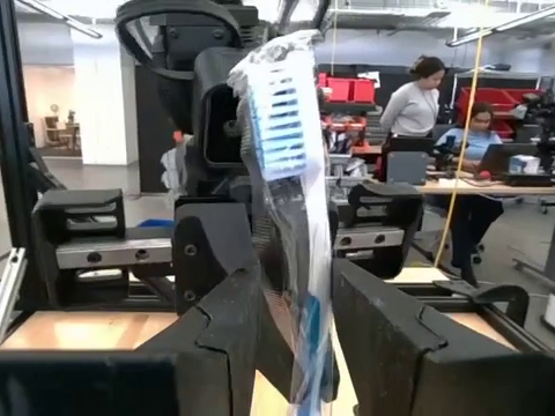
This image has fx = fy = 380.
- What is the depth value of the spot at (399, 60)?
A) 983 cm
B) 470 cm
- B
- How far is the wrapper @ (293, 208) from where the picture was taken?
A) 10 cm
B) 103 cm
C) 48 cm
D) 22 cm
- A
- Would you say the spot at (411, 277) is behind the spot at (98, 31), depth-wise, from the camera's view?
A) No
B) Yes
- A
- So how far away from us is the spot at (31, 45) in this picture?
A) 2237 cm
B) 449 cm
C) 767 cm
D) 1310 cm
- B
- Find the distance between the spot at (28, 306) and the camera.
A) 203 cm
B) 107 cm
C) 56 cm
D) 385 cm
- C
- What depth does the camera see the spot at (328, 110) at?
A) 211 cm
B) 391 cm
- A
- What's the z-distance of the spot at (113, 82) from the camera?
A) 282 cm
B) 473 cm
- B
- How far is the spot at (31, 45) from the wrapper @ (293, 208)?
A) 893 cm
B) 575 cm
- B
